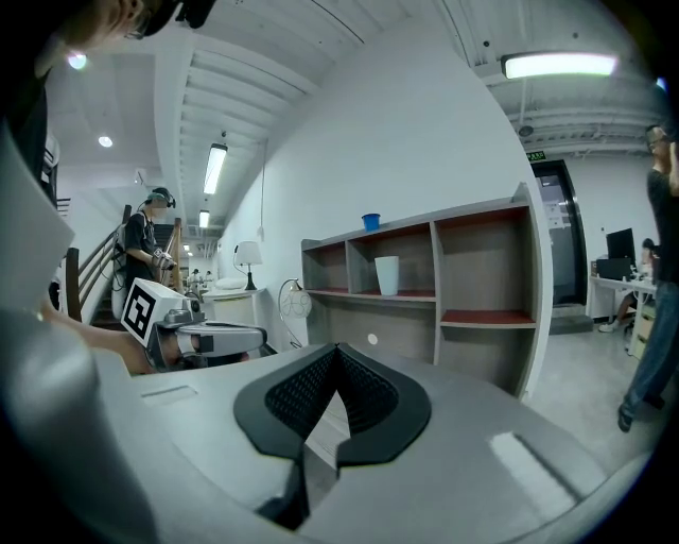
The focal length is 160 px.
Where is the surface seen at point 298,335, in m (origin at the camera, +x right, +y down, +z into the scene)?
(-0.314, 0.501, 1.138)

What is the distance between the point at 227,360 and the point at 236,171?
3010mm

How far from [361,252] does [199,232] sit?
436.5 centimetres

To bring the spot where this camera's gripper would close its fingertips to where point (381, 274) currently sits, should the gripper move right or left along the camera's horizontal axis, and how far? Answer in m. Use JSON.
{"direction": "right", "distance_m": 0.139}

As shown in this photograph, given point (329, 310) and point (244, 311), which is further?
point (244, 311)

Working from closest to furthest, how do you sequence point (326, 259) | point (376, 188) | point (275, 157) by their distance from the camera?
1. point (376, 188)
2. point (326, 259)
3. point (275, 157)

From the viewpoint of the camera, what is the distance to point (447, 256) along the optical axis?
1.537 ft

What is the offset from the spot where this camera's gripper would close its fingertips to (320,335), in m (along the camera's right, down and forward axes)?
(-0.100, 0.314, 0.737)

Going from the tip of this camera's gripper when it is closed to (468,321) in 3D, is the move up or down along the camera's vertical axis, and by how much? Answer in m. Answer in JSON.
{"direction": "down", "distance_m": 0.082}

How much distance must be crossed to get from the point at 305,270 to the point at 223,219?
3.947m

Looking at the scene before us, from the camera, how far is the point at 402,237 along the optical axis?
57.8 cm

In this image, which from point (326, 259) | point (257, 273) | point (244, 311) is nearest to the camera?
point (326, 259)

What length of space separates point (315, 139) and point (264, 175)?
95.6cm

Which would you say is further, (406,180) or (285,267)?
(285,267)

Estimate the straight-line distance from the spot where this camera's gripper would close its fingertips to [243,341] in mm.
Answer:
130

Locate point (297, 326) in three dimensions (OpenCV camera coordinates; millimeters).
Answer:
(-319, 434, 1139)

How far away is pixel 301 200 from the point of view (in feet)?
3.473

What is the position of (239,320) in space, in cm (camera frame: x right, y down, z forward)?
(-74.5, 38.0, 103.9)

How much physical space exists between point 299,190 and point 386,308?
0.987 metres

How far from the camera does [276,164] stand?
4.537ft

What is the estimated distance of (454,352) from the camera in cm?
44.3

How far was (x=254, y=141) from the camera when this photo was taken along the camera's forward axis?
1.625 metres

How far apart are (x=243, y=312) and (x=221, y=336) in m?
1.106

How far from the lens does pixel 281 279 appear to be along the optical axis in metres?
1.295

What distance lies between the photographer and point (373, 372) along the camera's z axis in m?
0.075

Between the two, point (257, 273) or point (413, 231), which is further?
point (257, 273)

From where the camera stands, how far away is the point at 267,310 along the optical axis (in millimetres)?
1534
